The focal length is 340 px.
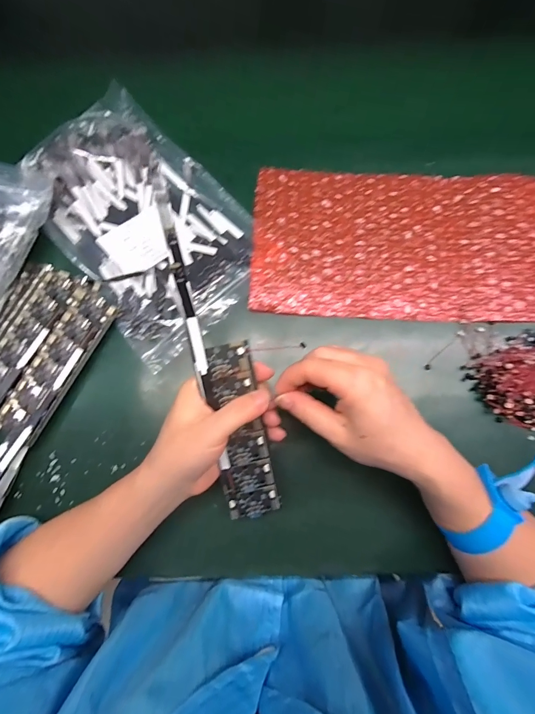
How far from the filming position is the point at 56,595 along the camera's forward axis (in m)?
0.220

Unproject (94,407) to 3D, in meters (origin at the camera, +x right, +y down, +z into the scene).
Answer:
(-0.147, 0.043, 0.291)

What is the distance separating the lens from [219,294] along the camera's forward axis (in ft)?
0.968

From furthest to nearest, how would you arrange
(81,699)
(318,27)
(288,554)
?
(318,27), (288,554), (81,699)

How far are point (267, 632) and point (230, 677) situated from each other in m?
0.067

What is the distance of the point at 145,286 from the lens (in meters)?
0.298

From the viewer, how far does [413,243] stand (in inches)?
12.11

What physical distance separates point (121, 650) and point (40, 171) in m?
0.387

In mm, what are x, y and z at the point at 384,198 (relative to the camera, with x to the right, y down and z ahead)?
(108, -146, 317)

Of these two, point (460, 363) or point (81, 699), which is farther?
point (460, 363)

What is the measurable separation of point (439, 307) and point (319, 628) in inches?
10.61

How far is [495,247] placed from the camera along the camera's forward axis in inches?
11.95

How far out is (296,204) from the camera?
0.315 metres

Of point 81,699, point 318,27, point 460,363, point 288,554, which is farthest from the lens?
point 318,27

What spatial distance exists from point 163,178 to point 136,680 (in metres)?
0.377

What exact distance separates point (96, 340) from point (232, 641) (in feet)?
0.826

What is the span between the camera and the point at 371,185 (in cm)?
32.0

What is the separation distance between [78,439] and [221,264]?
0.632 feet

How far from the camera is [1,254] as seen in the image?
28.8 cm

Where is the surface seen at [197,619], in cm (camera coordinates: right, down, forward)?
(-5.1, 19.2, 25.1)

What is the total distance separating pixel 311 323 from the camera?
0.303 meters

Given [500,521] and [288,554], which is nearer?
[500,521]
